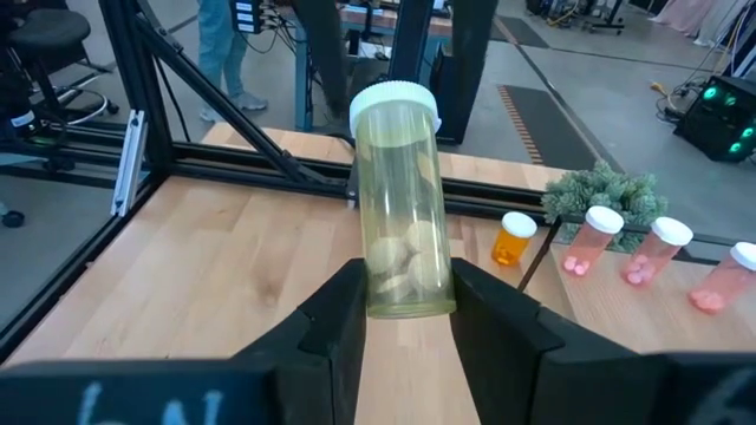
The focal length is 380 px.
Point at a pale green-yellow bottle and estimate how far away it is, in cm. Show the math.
Position in the image: (404, 213)
Edges: (392, 82), (411, 316)
Size in pixels = √((411 − 392)² + (316 − 82)²) = 235 px
Physical size ≈ 6.5 cm
Distance = focal length × physical size ÷ size in pixels = 380 × 6.5 ÷ 235 = 10.5 cm
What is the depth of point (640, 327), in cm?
29.8
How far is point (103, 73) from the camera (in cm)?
256.4
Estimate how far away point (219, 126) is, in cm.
73.9
